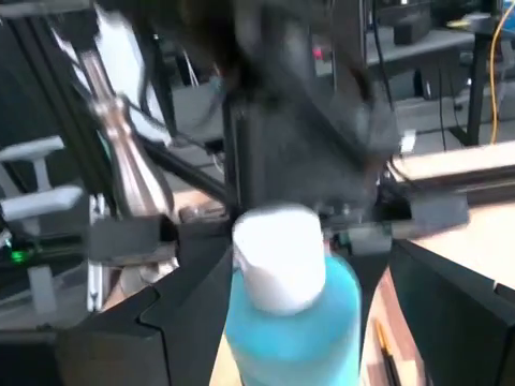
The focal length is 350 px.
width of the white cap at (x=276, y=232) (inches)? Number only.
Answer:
1.0
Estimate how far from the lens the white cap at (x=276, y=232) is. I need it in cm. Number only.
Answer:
10.6
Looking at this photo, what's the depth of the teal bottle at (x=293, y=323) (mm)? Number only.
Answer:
105
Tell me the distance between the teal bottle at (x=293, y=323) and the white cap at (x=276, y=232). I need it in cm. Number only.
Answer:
2.8
